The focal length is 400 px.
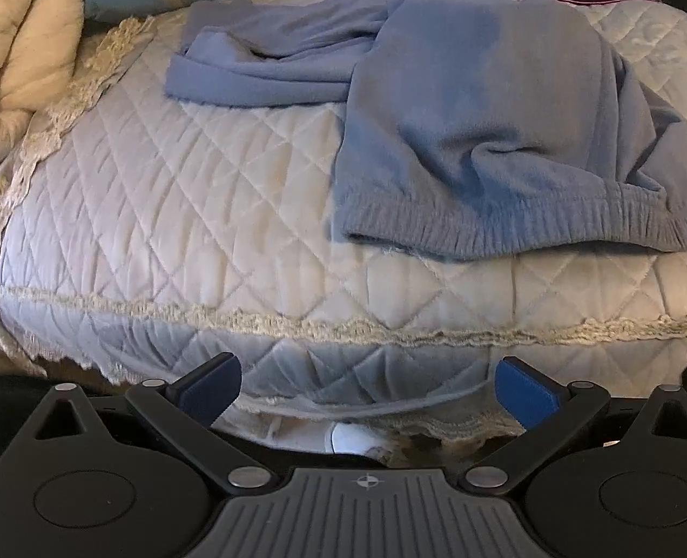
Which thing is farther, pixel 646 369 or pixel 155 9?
pixel 155 9

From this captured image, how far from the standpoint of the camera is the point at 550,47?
0.225m

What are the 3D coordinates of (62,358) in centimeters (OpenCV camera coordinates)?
(-30.3, 8.8, 35.1)

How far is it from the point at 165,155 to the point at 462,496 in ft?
1.195

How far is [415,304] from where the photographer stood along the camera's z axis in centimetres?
23.4

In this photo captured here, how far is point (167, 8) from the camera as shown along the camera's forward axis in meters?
0.539

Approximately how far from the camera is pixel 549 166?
205 mm

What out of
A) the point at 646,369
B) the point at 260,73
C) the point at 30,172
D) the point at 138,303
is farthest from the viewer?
the point at 30,172

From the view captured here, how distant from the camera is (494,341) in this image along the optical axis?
0.222 meters

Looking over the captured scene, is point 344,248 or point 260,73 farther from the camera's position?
point 260,73

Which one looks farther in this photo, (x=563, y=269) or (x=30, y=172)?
(x=30, y=172)

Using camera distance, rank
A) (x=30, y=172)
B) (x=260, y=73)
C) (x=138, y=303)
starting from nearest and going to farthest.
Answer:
(x=138, y=303) → (x=260, y=73) → (x=30, y=172)

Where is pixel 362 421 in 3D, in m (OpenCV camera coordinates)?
(0.013, 0.103, 0.279)

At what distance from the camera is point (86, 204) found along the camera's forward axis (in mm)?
328

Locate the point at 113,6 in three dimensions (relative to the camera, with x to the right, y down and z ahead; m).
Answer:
(-0.416, -0.472, 0.501)

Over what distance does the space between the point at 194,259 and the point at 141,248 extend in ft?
0.182

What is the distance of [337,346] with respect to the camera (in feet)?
0.796

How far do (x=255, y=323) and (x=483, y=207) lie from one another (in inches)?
6.31

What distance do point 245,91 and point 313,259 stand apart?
0.633ft

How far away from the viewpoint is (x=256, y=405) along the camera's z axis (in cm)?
29.3

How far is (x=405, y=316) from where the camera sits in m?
0.234

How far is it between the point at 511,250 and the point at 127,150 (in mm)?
367

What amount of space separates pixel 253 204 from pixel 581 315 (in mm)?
233
